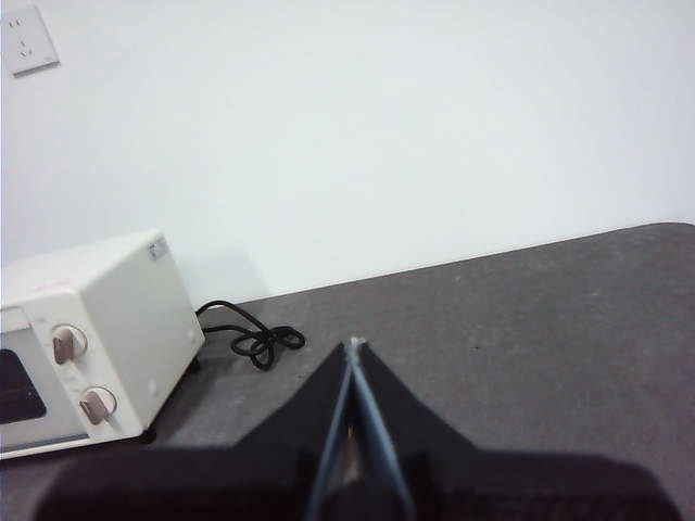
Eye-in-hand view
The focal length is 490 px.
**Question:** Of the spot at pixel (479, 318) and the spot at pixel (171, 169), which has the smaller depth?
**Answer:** spot at pixel (479, 318)

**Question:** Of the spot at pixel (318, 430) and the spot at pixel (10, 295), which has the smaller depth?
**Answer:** spot at pixel (318, 430)

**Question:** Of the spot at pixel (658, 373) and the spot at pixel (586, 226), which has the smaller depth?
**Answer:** spot at pixel (658, 373)

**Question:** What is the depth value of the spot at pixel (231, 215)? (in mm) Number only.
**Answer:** 834

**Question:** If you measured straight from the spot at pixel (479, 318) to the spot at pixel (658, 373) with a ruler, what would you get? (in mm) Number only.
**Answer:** 218

